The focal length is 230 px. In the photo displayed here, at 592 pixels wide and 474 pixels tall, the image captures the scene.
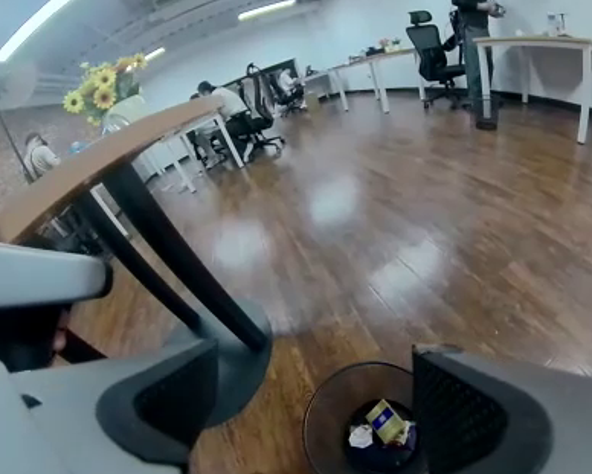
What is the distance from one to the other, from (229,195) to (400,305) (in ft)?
6.034

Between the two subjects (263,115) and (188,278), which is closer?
(188,278)

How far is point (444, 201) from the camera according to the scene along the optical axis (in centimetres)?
98.7

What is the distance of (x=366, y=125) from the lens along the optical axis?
2.391 metres

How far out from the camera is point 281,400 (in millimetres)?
605

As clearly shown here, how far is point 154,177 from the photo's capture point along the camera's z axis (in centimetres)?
524.0

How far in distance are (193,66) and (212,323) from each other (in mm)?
5578

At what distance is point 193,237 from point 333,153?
1.416 meters

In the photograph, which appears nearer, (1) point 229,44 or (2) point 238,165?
(2) point 238,165

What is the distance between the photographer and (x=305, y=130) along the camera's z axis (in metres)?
3.202

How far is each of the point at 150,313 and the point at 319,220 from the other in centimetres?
109.9

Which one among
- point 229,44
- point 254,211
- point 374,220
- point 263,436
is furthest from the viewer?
point 229,44

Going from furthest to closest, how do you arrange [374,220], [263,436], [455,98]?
[455,98], [374,220], [263,436]

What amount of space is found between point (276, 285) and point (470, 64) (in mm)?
2621

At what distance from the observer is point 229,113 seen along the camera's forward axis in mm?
2454

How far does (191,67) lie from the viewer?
417.7 cm

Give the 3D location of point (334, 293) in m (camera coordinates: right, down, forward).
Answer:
(0.145, 0.214, 0.846)

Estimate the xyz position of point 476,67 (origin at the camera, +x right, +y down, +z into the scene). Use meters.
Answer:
(1.716, -1.648, 1.531)

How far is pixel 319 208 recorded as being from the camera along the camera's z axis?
4.469ft

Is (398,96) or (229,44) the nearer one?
(398,96)

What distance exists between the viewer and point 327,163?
187.2cm

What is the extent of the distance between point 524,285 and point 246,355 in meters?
0.974

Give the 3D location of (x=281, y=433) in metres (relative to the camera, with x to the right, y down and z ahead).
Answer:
(-0.048, 0.545, 0.527)
